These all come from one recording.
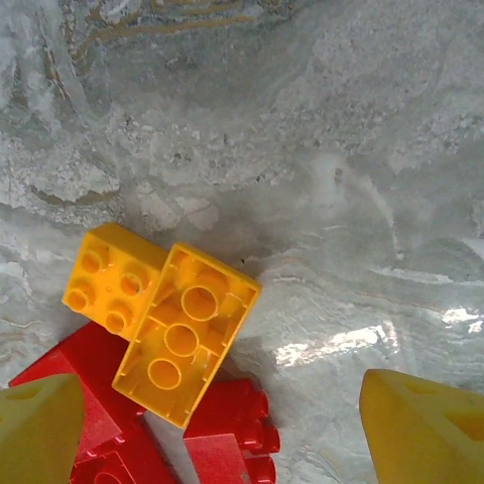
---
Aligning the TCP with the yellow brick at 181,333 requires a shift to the left.
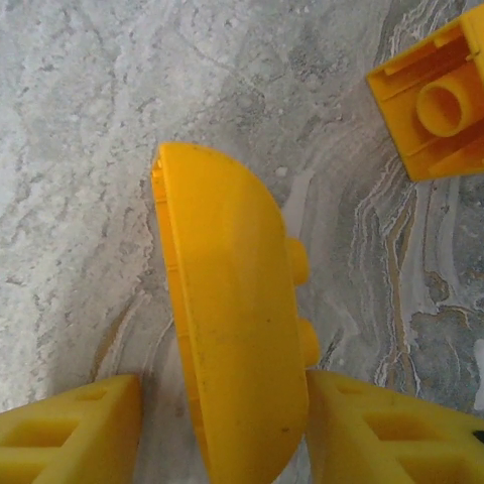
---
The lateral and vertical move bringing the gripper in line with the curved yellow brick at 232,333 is 0.0 inches right and 1.3 inches up.
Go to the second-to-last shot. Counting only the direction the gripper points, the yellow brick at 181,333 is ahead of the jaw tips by 1.7 inches.
